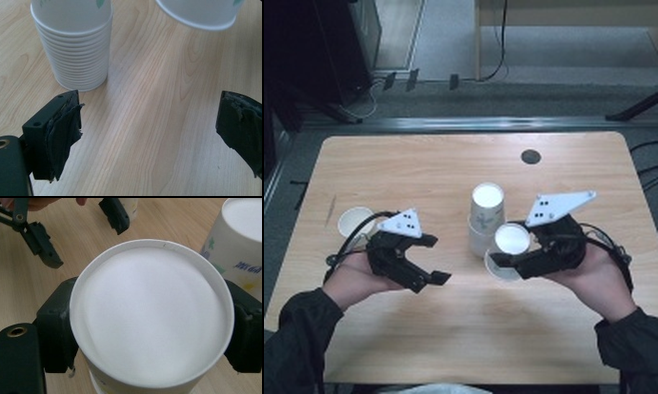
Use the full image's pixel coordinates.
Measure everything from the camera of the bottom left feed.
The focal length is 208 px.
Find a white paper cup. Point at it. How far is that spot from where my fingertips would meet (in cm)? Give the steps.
Where the fingertips would meet: pixel (144, 295), depth ≈ 11.2 cm
White paper cup: pixel (151, 318), depth ≈ 7.4 cm
Forward = object depth − fingertip depth = 7.4 − 11.2 = -3.8 cm
Right of the fingertips ≈ -0.1 cm
Down from the fingertips ≈ 0.5 cm
Distance = √(forward² + right² + down²) = √((-3.8)² + (-0.1)² + 0.5²) = 3.8 cm
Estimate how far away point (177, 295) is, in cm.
7.9
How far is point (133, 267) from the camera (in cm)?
8.7
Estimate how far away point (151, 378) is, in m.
0.06
